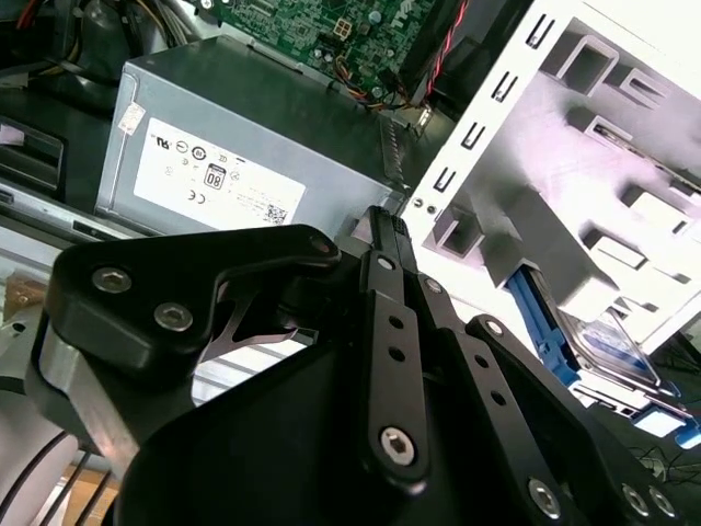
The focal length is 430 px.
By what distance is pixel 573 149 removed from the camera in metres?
0.348

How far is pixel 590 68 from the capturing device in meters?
0.288

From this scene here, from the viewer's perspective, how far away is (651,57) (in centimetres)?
31.5

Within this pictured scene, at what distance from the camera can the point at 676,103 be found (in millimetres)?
326

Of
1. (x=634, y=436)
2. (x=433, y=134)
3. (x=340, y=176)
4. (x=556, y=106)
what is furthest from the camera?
(x=634, y=436)

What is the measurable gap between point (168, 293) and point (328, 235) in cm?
15.0

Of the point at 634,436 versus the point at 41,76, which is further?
the point at 634,436

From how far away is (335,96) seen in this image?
1.044ft

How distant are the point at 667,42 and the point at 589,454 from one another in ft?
1.149

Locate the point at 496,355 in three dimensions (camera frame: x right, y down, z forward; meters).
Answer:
(0.037, 0.024, 0.108)

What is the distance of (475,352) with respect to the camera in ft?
0.317

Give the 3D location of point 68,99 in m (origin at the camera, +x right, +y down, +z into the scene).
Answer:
(-0.217, -0.125, 0.331)

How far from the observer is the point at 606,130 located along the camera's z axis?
317mm

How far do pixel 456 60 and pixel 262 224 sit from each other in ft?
0.389

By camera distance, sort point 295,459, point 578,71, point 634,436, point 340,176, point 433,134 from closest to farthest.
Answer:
1. point 295,459
2. point 340,176
3. point 433,134
4. point 578,71
5. point 634,436

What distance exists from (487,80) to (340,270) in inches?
4.19

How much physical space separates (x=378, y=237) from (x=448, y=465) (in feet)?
0.279

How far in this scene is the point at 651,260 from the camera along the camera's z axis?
0.397m

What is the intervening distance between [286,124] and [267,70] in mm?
96

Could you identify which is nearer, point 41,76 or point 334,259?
point 334,259

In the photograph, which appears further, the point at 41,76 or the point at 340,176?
the point at 41,76

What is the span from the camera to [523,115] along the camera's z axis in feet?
1.102

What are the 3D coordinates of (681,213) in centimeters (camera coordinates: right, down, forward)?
(28.0, -4.0, 36.1)
